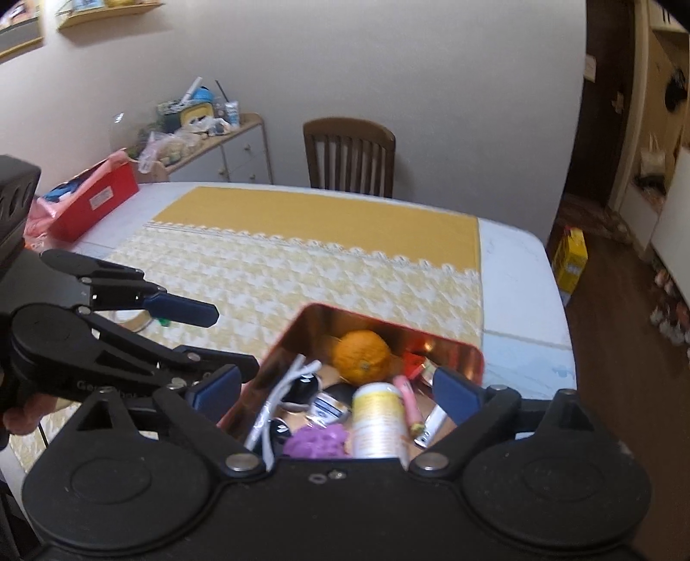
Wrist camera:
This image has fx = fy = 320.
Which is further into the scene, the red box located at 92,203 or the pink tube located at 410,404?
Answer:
That would be the red box.
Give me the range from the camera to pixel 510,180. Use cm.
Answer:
About 108 centimeters from the camera.
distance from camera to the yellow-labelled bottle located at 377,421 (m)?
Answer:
Roughly 0.24 meters from the viewpoint.
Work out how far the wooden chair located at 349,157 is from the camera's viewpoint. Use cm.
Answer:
Around 121 centimeters.
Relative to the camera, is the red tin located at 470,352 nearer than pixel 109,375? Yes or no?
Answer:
no
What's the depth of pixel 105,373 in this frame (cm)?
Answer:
It's roughly 10 centimeters from the lens.
